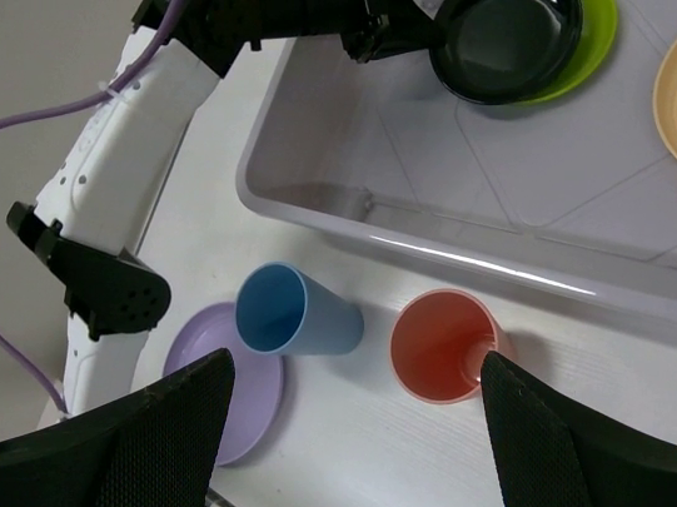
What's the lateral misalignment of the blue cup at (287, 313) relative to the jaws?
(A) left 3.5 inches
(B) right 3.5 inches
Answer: A
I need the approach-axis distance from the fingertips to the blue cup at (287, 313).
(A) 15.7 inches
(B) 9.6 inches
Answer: B
